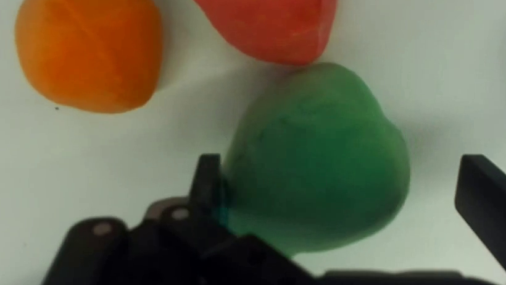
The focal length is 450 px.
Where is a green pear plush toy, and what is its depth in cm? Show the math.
Pixel: (316, 159)
Edge pixels: (256, 99), (358, 239)
Apparent span = √((358 - 256)² + (239 - 99)²) = 173 px
Physical span ≈ 5.8 cm
Depth = focal length × physical span / apparent span = 450 × 5.8 / 173 = 15.1 cm
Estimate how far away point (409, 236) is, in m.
0.196
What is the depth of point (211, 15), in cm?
15.9
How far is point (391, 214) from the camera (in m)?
0.147
